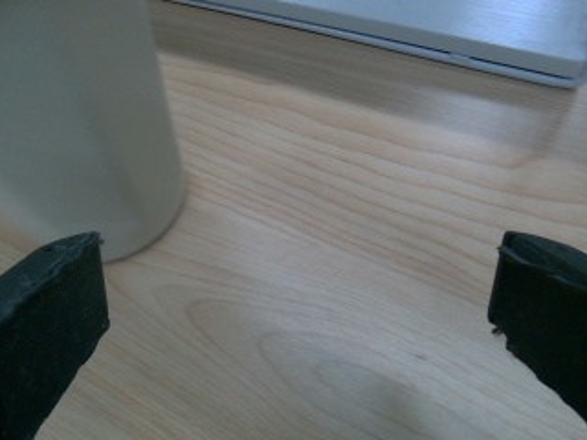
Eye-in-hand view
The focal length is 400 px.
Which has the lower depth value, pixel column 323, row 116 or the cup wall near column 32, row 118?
the cup wall near column 32, row 118

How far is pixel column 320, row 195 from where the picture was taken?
17.7 cm

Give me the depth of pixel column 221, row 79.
22.2 cm

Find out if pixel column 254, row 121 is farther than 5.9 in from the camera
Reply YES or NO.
YES

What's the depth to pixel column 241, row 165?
18.7 cm

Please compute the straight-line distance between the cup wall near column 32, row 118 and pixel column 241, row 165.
9.9 cm

